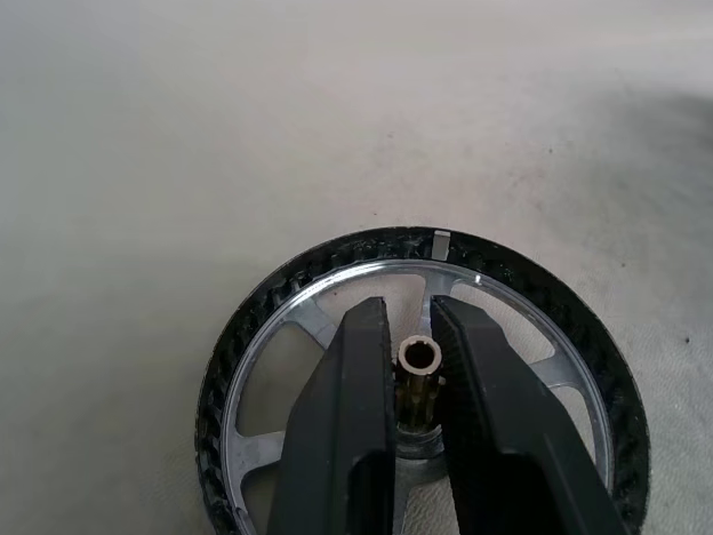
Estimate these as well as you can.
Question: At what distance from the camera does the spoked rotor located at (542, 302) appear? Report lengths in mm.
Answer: Its depth is about 113 millimetres.

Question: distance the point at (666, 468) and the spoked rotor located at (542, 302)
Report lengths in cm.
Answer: It's about 4.4 centimetres.

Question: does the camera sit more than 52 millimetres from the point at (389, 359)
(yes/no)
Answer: yes

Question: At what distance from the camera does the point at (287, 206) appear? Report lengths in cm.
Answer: I'd estimate 14.2 centimetres.

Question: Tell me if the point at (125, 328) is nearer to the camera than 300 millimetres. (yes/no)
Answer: yes

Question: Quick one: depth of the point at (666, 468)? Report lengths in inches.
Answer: 3.7 inches or so.

